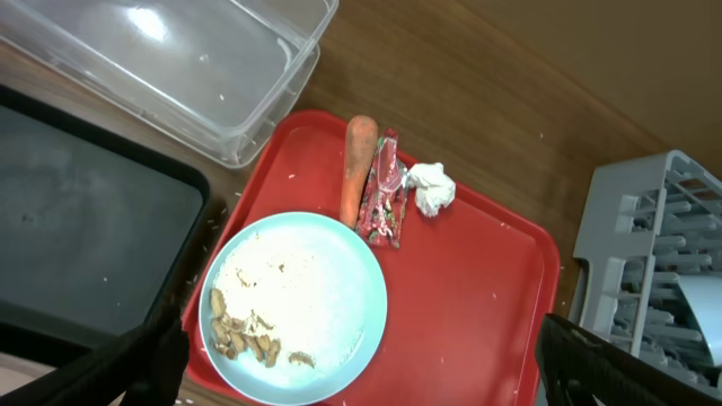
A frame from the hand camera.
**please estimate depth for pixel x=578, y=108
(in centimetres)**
~58.1 cm

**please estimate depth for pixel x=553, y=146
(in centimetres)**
~54.6 cm

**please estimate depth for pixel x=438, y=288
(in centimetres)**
~43.6 cm

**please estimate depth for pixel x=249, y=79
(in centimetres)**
~40.4 cm

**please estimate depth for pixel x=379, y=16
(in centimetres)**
~48.6 cm

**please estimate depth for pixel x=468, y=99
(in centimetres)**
~50.9 cm

